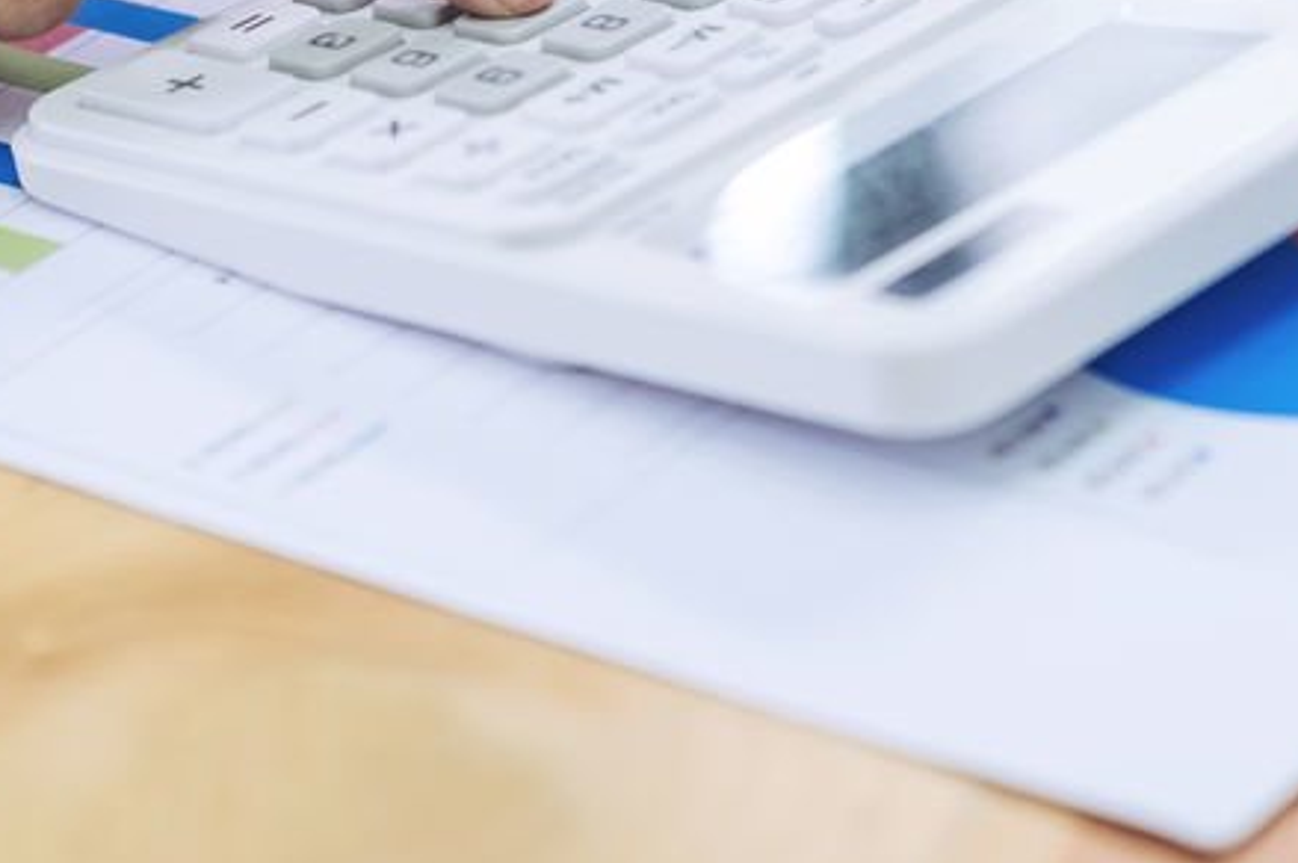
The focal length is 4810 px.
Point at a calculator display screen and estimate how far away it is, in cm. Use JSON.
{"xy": [947, 152], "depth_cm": 52.8}
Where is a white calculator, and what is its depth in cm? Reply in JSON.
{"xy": [755, 140], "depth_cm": 53.2}
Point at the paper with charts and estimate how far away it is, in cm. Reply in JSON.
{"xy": [770, 539], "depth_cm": 49.5}
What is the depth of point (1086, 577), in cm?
48.4
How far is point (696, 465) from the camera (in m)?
0.51
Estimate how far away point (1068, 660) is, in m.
0.47
